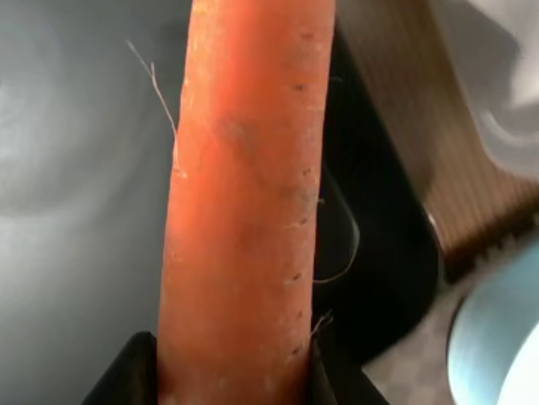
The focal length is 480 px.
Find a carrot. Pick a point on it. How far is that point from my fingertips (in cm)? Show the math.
Where the fingertips would meet: pixel (229, 355), depth ≈ 9.5 cm
Carrot: pixel (246, 171), depth ≈ 7.4 cm
Forward = object depth - fingertip depth = 7.4 - 9.5 = -2.1 cm
Right of the fingertips ≈ 0.3 cm
Down from the fingertips ≈ -3.6 cm
Straight-line distance = √(forward² + right² + down²) = √((-2.1)² + 0.3² + (-3.6)²) = 4.2 cm
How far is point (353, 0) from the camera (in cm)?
17.0
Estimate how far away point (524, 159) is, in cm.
18.1
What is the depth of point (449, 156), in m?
0.192
